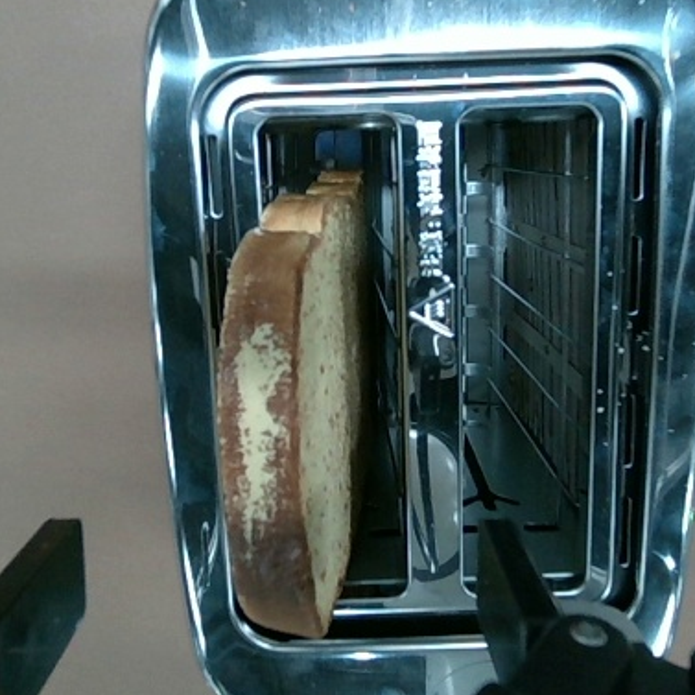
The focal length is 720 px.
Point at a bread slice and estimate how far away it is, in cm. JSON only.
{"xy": [294, 365], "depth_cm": 14.7}
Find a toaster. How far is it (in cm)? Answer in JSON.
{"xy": [491, 48], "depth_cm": 17.7}
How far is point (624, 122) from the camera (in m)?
0.18
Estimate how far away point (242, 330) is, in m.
0.15
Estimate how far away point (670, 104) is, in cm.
18.2
